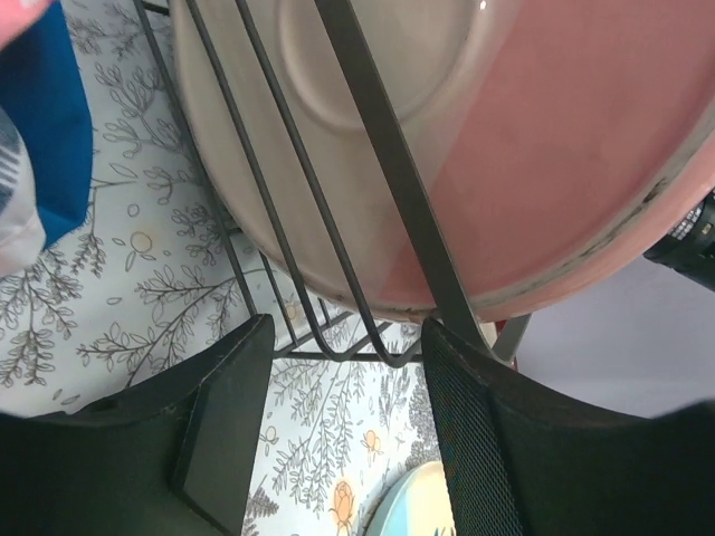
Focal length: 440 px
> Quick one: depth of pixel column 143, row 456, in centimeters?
That's 6.0 centimeters.
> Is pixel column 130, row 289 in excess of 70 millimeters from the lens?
yes
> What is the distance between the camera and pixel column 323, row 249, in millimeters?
That's 156 millimeters.
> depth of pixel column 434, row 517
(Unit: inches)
Roughly 11.5 inches from the viewpoint.
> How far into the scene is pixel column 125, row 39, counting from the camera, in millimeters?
Approximately 196 millimeters.
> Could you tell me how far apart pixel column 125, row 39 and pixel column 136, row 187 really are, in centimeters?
About 7.3 centimeters.
